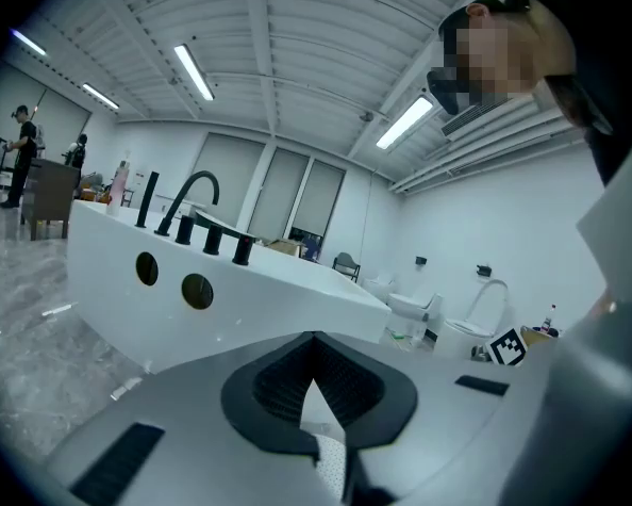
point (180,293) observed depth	38.9 cm
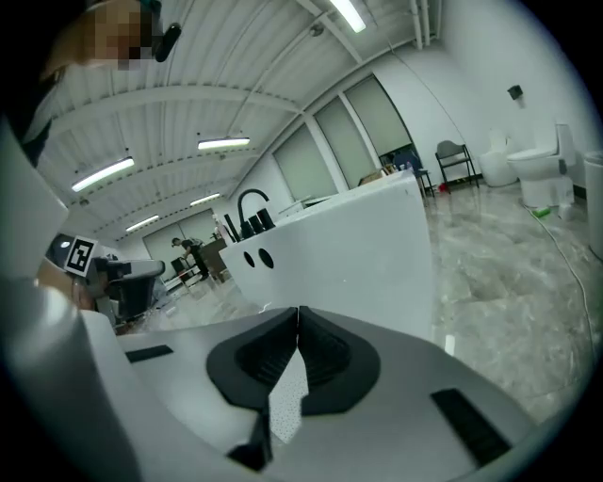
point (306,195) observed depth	410.6 cm
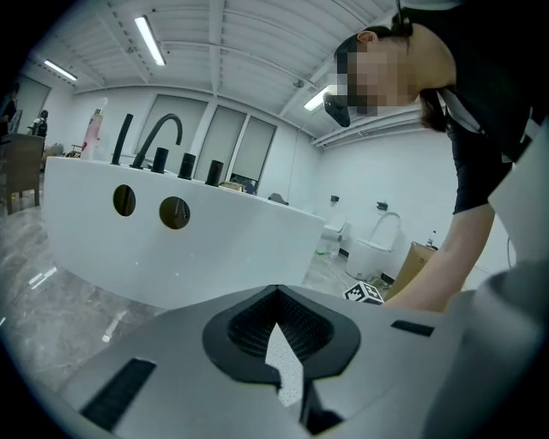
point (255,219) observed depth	46.5 cm
